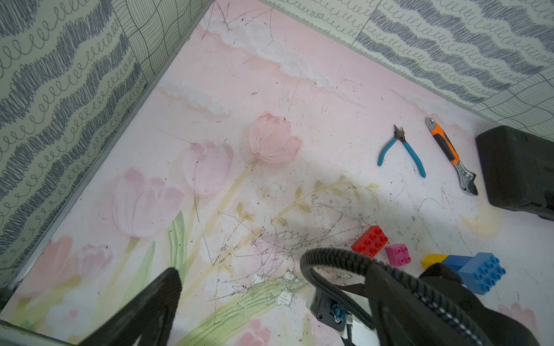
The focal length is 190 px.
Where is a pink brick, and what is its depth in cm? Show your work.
Location: (397, 251)
Edges: (388, 258), (408, 251)
Size in the image = sqrt((408 - 388)^2 + (258 - 251)^2) = 21 px
True size: about 3.8 cm
Distance from the camera = focal length * true size / size in the image = 190 * 3.8 / 21 = 34.4 cm
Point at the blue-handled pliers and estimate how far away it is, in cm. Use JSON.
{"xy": [399, 131], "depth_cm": 46.4}
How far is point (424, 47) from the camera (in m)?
0.498
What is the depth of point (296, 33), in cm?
49.4
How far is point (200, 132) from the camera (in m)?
0.364
